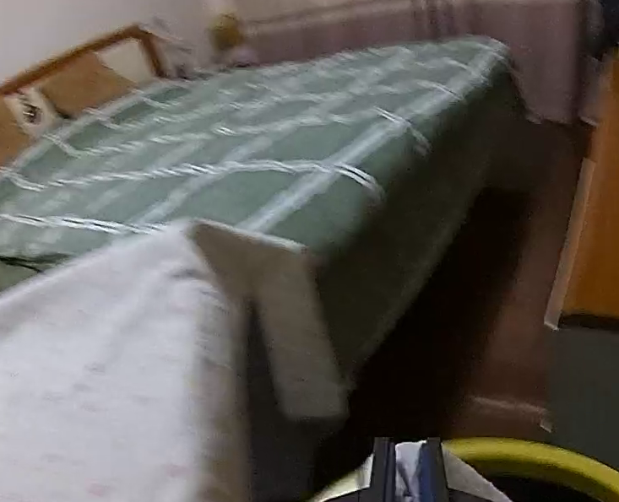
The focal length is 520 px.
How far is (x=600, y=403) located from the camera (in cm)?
54.9

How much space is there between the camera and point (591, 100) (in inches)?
94.87

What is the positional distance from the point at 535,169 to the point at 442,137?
3.770 ft

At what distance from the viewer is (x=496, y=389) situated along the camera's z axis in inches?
49.28

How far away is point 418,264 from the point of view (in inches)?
50.33

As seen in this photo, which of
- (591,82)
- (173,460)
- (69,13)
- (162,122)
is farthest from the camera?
(69,13)

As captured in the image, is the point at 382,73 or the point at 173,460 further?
the point at 382,73

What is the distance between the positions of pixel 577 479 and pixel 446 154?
1.242 meters

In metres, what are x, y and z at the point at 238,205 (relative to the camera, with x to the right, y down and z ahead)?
(-0.141, -0.091, 1.020)

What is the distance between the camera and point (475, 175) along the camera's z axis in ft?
5.272

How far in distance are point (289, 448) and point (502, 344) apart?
947mm

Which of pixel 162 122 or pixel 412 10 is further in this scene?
pixel 412 10

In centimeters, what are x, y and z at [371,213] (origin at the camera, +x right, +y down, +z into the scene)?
(12.0, -7.4, 102.0)

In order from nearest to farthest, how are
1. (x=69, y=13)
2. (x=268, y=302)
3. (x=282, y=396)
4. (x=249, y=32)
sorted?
(x=268, y=302), (x=282, y=396), (x=69, y=13), (x=249, y=32)

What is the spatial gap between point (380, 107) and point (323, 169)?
0.406 m

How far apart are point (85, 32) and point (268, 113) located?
73.58 inches

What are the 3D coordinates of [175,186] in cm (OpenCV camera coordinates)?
(-33.8, -16.7, 126.7)

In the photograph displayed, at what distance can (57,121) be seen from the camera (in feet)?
8.290

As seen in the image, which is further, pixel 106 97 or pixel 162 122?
pixel 106 97

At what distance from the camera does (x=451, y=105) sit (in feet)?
4.589

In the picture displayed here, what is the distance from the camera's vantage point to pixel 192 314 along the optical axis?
1.253 feet

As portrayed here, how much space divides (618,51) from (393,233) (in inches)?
47.80

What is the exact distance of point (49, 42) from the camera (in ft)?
8.396
